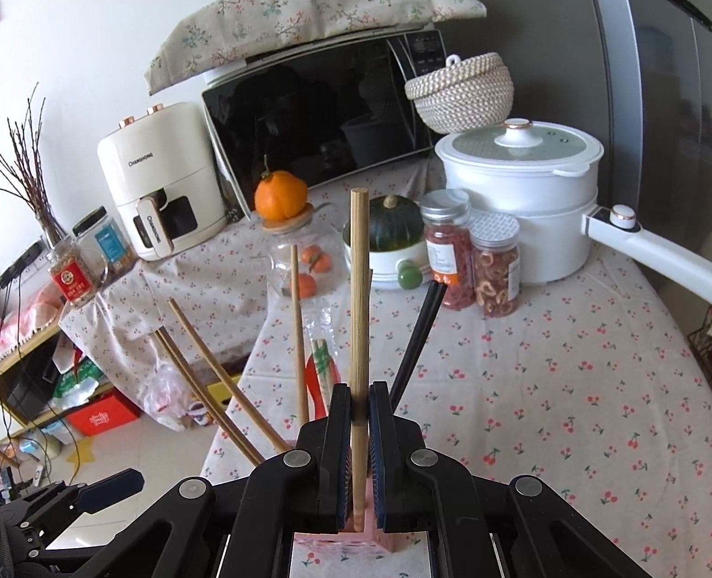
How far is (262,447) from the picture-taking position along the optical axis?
33.7 cm

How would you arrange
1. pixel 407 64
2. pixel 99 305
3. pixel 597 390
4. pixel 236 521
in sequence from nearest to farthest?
pixel 236 521
pixel 597 390
pixel 407 64
pixel 99 305

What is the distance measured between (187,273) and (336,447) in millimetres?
640

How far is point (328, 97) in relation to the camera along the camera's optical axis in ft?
1.702

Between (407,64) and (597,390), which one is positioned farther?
(407,64)

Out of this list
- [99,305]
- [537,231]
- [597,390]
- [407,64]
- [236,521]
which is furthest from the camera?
[99,305]

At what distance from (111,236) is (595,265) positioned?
898 millimetres

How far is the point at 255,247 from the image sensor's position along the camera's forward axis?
2.146 ft

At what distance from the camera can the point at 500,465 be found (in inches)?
10.07

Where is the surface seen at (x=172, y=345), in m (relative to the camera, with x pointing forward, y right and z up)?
(0.175, -0.109, -0.033)

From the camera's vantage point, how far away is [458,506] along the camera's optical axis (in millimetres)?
59

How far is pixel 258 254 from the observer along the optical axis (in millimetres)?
663

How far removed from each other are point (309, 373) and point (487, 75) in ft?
1.494

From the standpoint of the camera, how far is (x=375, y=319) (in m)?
0.457

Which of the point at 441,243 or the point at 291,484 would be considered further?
the point at 441,243

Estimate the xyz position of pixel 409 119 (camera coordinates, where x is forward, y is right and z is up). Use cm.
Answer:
(58.5, 10.3, 33.1)

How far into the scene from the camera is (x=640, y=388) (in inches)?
9.86

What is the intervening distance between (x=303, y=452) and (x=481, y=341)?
0.341 m

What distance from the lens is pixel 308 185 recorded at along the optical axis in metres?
0.593

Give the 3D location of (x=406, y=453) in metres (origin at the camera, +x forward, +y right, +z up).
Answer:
(0.082, 0.014, -0.045)

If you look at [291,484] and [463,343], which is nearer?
[291,484]

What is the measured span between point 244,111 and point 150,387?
574 millimetres

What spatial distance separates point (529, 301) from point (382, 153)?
15.39 inches
